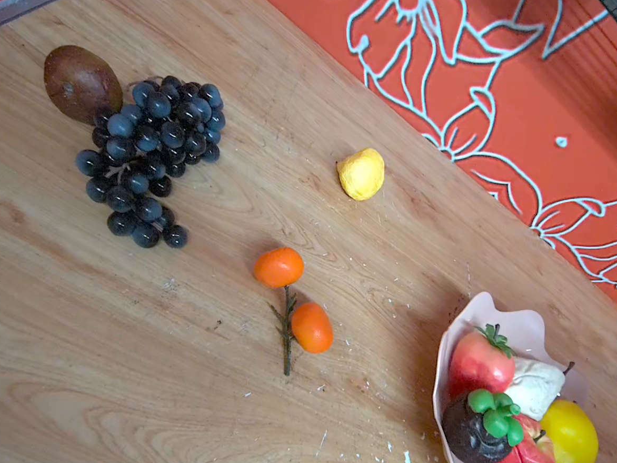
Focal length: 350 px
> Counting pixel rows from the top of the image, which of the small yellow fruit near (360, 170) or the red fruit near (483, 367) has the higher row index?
the red fruit
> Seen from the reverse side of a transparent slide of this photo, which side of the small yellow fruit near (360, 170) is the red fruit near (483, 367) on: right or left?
left
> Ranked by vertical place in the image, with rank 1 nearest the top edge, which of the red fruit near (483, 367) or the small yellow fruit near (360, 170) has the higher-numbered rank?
the red fruit
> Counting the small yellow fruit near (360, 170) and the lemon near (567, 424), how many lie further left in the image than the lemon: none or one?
one
